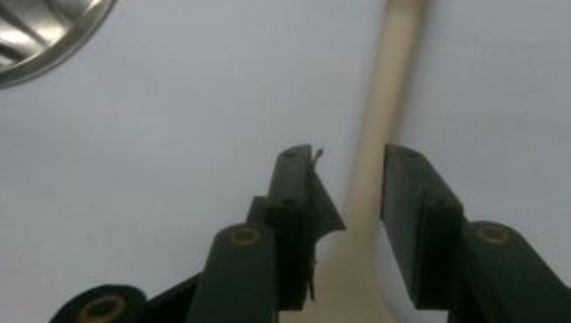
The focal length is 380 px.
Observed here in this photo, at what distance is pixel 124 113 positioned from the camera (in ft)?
0.632

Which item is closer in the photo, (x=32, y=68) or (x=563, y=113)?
(x=563, y=113)

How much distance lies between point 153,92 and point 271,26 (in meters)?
0.067

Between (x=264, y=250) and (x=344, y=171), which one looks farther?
(x=344, y=171)

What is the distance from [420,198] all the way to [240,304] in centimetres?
4.1

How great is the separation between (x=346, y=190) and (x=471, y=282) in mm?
101

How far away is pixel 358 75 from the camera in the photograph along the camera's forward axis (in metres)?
0.169

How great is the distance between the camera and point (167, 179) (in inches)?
7.22

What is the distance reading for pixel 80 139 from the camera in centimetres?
19.6

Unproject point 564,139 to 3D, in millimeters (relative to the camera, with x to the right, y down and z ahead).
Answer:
(116, -9, 147)

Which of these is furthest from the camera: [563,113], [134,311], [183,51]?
[183,51]

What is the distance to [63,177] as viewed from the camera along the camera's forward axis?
0.642ft

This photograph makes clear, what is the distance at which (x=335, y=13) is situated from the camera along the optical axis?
0.572ft

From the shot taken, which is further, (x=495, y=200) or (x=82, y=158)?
(x=82, y=158)

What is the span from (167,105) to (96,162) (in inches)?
1.79

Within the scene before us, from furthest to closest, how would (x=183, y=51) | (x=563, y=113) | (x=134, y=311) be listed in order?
(x=183, y=51)
(x=563, y=113)
(x=134, y=311)

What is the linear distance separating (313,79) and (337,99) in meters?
0.015

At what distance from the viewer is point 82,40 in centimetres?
20.2

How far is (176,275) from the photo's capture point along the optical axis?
6.96 inches

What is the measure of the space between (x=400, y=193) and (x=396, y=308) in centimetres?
8.7

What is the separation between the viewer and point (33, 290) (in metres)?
0.192

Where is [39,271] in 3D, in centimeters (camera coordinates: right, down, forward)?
(-11.8, 5.3, 19.2)

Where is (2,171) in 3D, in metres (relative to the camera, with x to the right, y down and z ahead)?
(-0.145, 0.005, 0.204)
